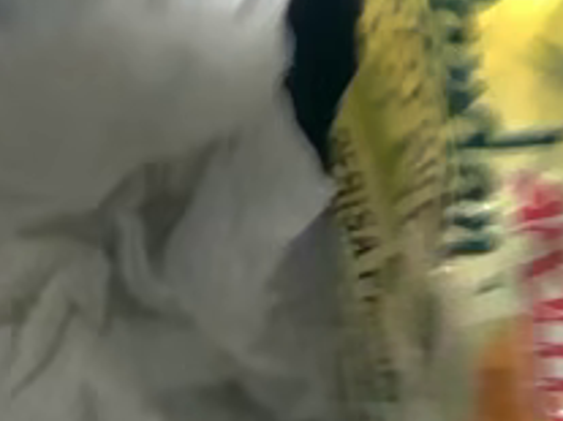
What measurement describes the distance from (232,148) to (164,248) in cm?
1.4

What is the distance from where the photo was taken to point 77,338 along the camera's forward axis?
98 mm

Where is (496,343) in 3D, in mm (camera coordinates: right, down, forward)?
(24, 15, 103)

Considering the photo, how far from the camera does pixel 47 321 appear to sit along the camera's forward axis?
95 millimetres

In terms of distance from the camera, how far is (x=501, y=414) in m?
0.102

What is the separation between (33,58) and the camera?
0.090 m

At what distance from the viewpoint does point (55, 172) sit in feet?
0.309

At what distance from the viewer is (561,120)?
0.346ft

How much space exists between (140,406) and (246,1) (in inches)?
1.83

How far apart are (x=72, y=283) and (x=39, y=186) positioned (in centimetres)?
1.2

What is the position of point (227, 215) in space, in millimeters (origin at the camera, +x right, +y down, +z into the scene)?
(-6, 1, 99)

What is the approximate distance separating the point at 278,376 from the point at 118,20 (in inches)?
1.76

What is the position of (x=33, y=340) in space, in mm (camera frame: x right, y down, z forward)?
(-27, 14, 94)

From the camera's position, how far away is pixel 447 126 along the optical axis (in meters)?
0.102

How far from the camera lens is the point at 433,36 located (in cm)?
10.3

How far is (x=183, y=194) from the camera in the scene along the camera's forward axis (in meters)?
0.100
